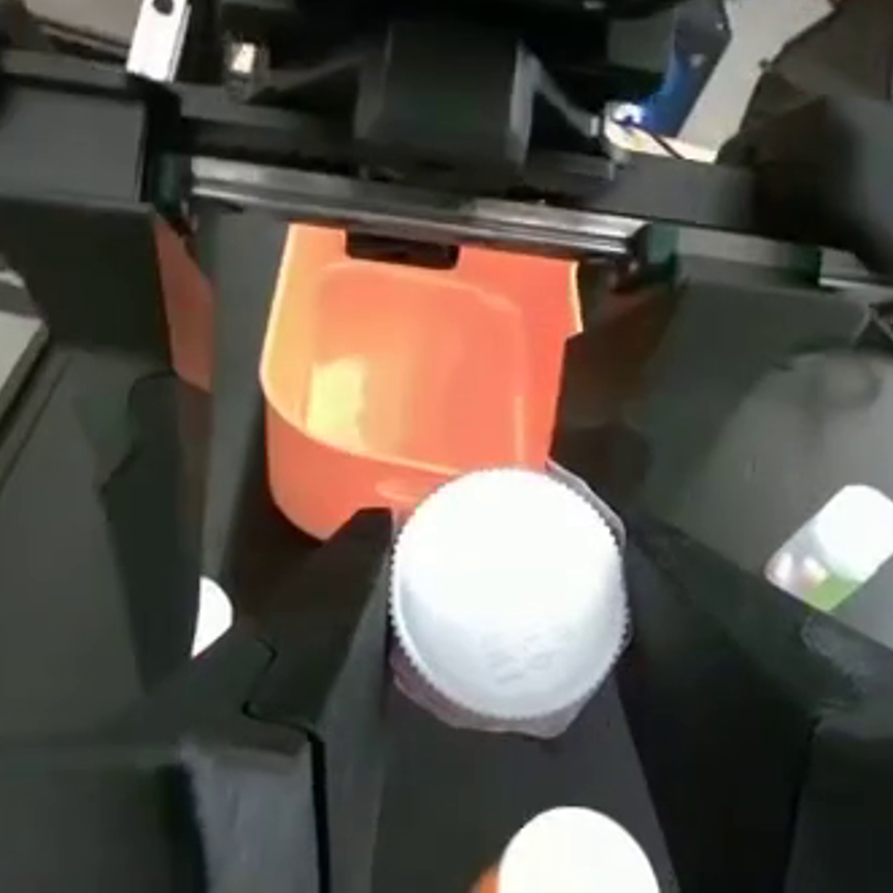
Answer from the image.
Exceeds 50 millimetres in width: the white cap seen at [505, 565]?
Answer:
No.
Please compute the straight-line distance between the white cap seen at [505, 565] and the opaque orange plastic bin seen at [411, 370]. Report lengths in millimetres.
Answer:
345
